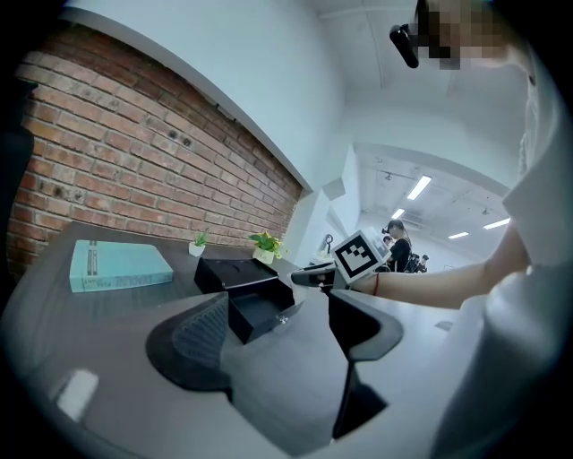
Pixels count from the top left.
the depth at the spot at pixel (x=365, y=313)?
7 centimetres or so.
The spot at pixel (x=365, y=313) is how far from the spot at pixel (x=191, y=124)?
I get 78 centimetres.
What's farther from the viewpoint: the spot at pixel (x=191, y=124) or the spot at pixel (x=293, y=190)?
The spot at pixel (x=293, y=190) is the farther one.
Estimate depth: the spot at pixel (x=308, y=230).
I'd say 134 centimetres.
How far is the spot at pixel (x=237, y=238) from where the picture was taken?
The depth is 88 centimetres.
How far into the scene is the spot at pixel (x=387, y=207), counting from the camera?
467 centimetres.
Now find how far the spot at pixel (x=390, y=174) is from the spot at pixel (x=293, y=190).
approx 321 centimetres
